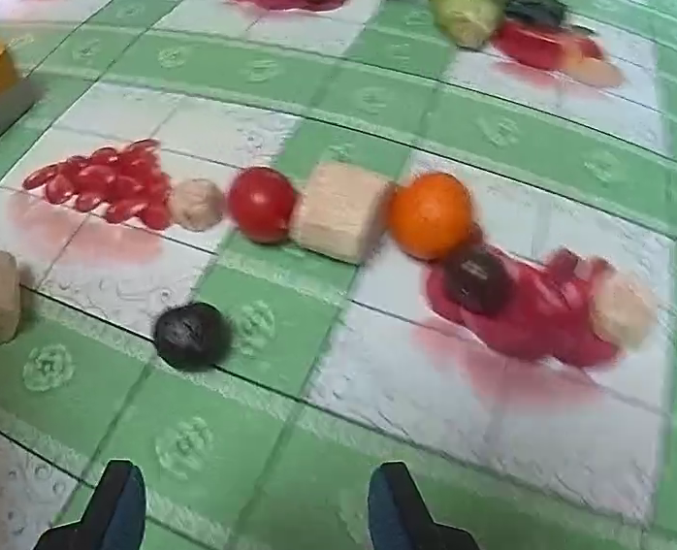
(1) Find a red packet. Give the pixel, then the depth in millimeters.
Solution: This image doesn't seem to have a red packet in it.
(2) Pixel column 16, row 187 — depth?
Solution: 269 millimetres
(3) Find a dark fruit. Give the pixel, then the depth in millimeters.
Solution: column 192, row 337, 202 millimetres
